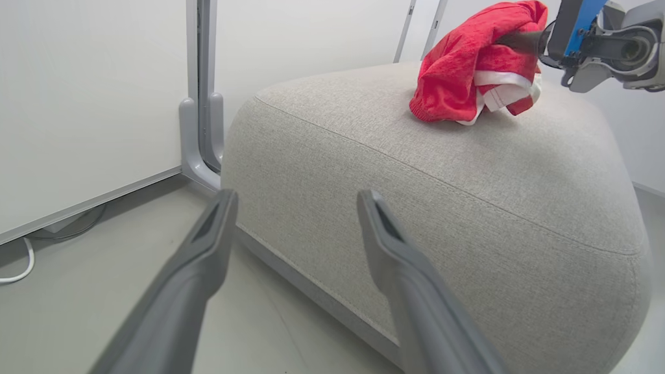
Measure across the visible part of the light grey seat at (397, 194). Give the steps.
Real span: about 52.0 cm
Opposite edges: (228, 134), (647, 285)
Apparent span = sqrt((647 - 228)^2 + (285 - 134)^2) = 445 px
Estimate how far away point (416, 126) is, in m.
0.394
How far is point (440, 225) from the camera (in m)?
0.322
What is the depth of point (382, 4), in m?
1.218
